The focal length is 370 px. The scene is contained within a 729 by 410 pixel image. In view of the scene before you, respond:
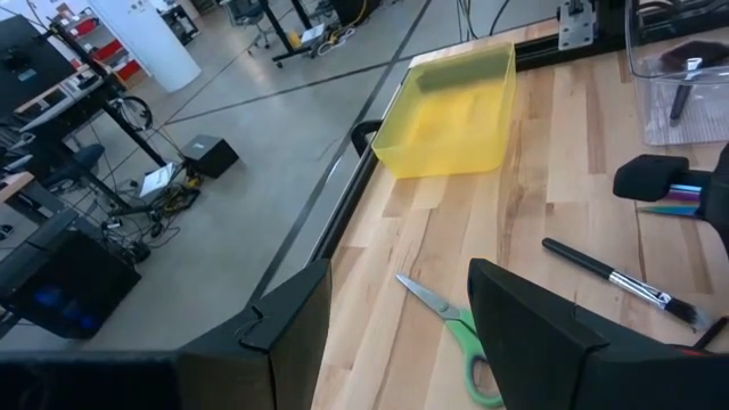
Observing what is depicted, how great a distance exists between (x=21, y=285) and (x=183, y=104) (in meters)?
3.734

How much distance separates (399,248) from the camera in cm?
48.0

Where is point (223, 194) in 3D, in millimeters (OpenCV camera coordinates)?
(-1105, -109, 2827)

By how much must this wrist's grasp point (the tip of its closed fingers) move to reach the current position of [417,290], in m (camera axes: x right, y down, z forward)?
(0.046, 0.074, 0.308)

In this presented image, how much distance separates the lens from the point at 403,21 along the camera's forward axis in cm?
386.8

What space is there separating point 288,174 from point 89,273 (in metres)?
1.346

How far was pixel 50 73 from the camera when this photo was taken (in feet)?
8.298

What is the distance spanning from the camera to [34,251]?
205.7cm

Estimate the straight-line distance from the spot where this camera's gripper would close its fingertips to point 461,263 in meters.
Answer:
0.331

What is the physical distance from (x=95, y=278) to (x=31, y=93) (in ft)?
4.446

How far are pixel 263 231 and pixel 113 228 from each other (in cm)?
148.5

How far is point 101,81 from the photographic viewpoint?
2.670 metres

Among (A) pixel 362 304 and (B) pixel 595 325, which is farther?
(A) pixel 362 304

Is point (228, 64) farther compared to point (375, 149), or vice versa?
point (228, 64)

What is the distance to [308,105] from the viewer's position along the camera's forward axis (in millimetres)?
3354

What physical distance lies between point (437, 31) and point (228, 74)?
3.283m

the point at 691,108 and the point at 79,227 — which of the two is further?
the point at 79,227

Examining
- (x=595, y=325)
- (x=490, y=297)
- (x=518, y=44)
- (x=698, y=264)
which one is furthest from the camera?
(x=518, y=44)

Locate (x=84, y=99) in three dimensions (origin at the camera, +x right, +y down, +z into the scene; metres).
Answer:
(-2.085, -0.802, 2.688)

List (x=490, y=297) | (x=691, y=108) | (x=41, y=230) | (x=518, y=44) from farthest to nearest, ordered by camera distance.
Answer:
(x=41, y=230) > (x=518, y=44) > (x=691, y=108) > (x=490, y=297)

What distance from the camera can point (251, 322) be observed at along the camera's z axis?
0.068m

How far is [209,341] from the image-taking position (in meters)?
0.061

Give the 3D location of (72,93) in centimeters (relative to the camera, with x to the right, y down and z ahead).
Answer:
(-215.9, -83.7, 266.5)

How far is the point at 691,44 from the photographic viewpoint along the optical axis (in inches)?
19.17

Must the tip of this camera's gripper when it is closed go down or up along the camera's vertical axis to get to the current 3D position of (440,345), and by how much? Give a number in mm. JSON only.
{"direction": "down", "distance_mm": 118}

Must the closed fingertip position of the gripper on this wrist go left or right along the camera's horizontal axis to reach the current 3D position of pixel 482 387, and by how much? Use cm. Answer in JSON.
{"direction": "right", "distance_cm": 9.1}

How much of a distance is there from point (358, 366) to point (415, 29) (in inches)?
147.09
